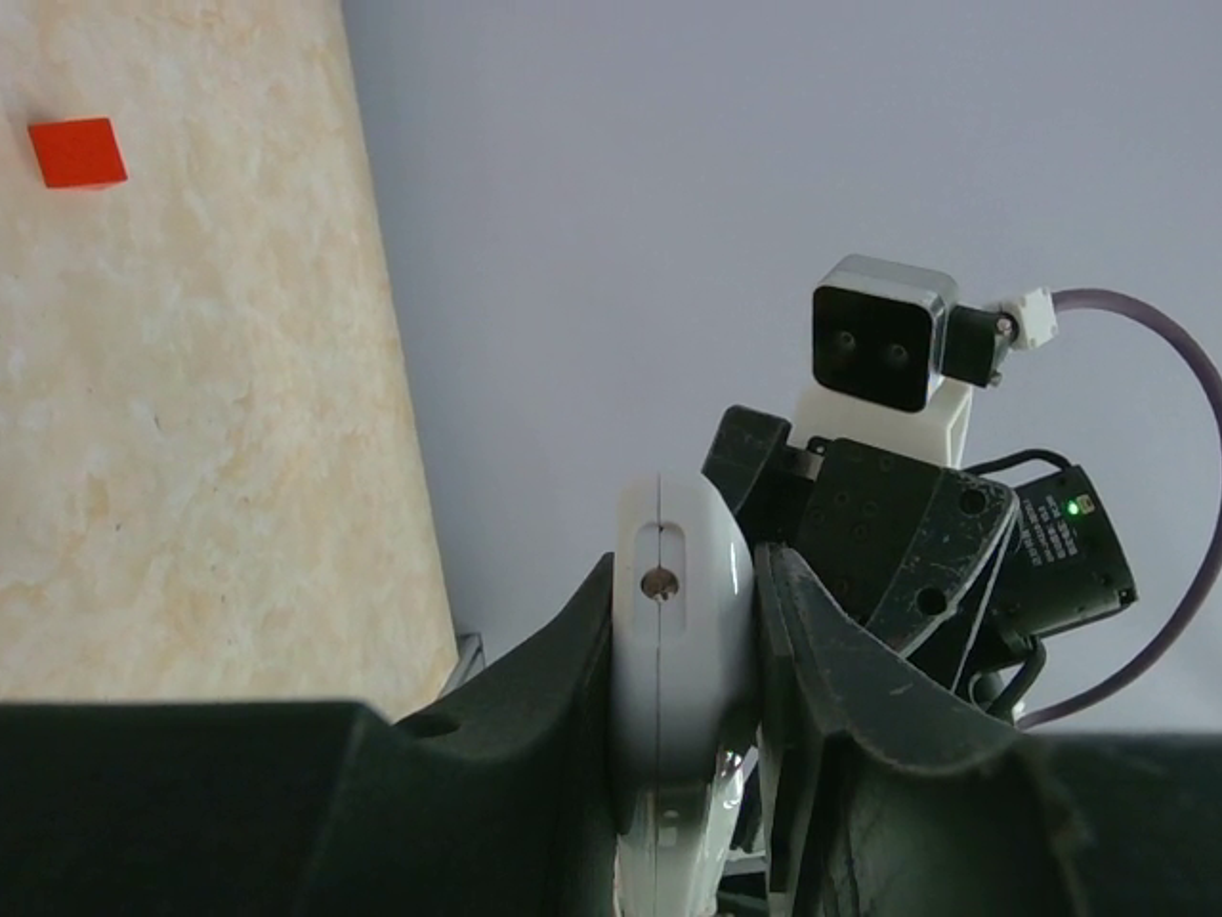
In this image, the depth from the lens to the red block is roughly 13 in.
